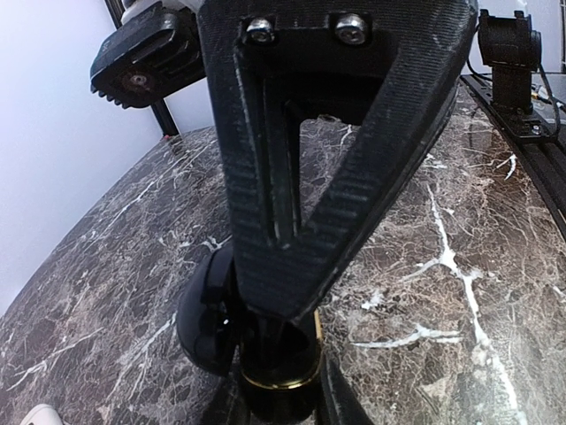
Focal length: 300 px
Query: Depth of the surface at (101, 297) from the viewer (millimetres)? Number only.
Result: 302
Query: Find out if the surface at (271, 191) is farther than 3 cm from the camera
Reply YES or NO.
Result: YES
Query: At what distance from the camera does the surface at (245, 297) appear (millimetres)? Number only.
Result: 65
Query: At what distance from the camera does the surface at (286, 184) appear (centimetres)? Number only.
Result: 7.4
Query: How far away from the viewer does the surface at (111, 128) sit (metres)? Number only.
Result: 0.624
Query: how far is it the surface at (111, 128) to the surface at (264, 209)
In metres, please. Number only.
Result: 0.707
